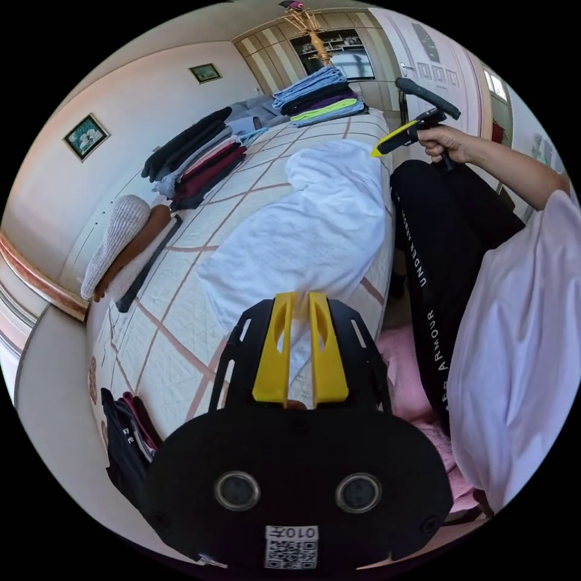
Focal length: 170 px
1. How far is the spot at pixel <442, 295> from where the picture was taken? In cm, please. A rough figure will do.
Roughly 20 cm.
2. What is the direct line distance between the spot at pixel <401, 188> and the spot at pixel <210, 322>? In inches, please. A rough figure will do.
Best guess: 20 in.
